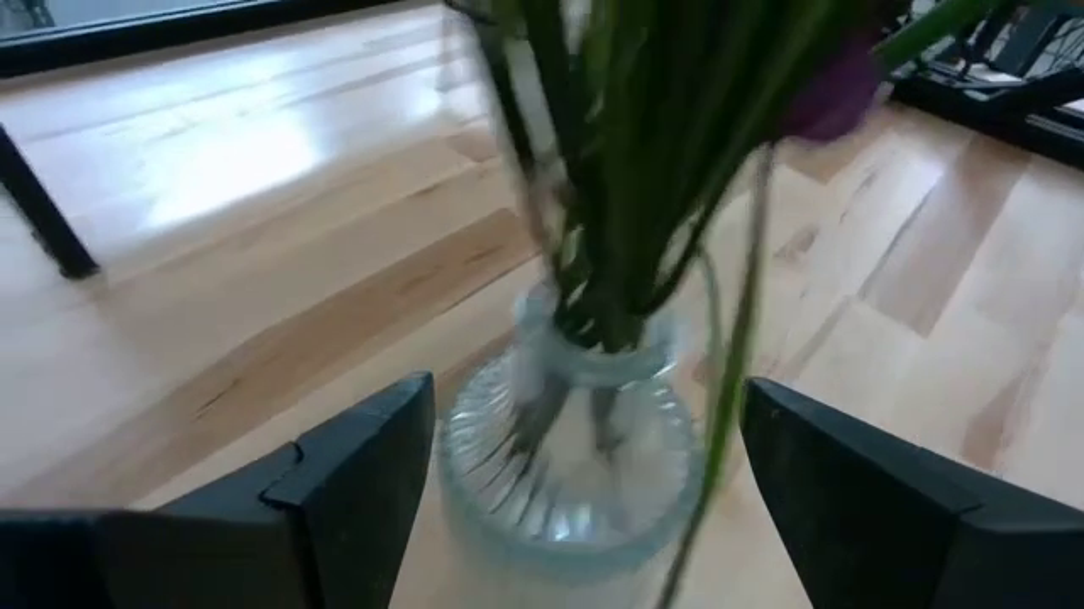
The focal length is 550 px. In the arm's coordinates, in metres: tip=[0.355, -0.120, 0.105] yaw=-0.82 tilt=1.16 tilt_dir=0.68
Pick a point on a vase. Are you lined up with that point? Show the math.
Vase: at (578, 526)
Where the gripper would land, going straight down: (596, 404)
Gap right in the image ≈ 0.000 m
Gap up in the image ≈ -0.016 m
Image right, in the arm's axes = (cos(yaw), sin(yaw)) = (cos(-0.82), sin(-0.82)) = (0.682, -0.731)
Image up, in the arm's axes = (-sin(yaw), cos(yaw)) = (0.731, 0.682)
Move = gap right × image right + gap up × image up = 0.000 × (0.682, -0.731) + (-0.016) × (0.731, 0.682) = (-0.012, -0.011) m
Target = tip + move = (0.355, -0.120) + (-0.012, -0.011) = (0.343, -0.131) m
Length of the move = √((-0.012)² + (-0.011)²) = 0.016 m
Lined up (within 0.02 m)? 0.016 < 0.02, so yes
